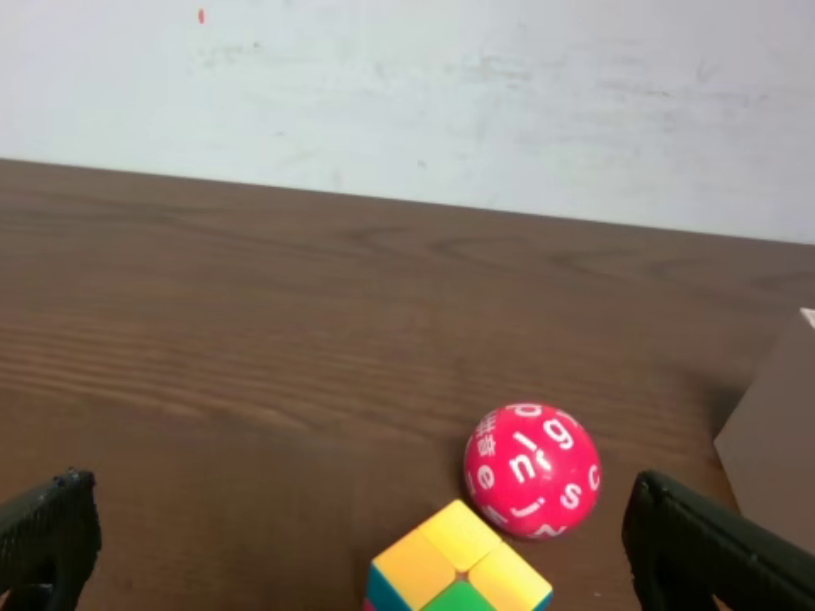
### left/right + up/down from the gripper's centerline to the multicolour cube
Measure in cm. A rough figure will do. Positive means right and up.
[4, -11]

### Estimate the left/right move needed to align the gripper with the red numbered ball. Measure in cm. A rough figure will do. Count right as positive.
8

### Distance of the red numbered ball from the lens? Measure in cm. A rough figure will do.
25

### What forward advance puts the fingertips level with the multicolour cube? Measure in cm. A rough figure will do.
7

